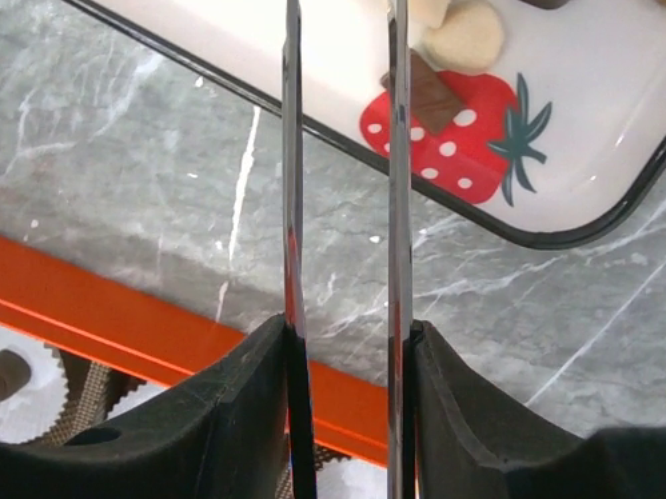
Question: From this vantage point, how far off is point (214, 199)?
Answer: That's 29.1 cm.

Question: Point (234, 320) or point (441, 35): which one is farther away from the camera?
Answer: That would be point (234, 320).

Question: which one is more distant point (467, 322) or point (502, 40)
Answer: The farther one is point (467, 322).

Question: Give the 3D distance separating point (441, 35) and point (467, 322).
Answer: Roughly 14.3 cm in a straight line.

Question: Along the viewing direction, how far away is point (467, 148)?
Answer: It's 26.6 cm away.

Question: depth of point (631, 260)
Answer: Maybe 28.1 cm.

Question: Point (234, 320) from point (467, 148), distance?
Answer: Best guess: 15.1 cm.

